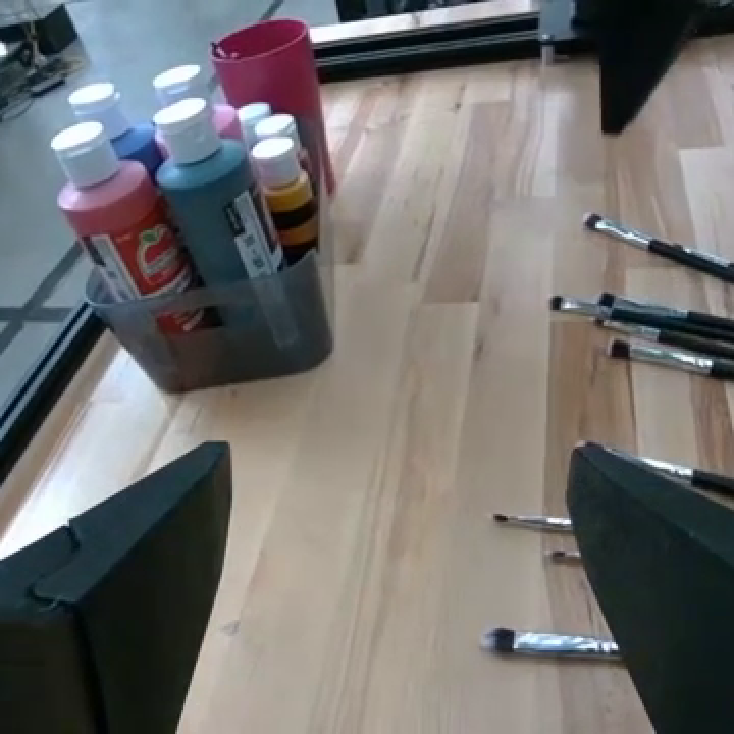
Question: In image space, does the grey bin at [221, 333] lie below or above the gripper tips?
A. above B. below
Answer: A.

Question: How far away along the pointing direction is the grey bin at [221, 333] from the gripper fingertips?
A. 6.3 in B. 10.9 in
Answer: B.

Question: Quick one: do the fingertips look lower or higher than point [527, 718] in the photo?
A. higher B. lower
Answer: A.

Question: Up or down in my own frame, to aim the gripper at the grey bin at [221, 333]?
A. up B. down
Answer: B.

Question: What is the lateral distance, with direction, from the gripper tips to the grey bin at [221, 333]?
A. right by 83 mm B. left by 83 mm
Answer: B.

